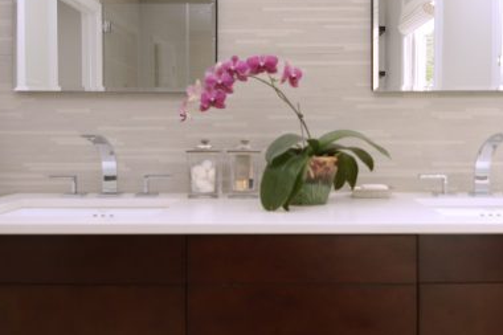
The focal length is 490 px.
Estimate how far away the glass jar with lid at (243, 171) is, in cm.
155.5
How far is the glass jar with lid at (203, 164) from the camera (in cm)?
156.5
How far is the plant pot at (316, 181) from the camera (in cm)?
137.1
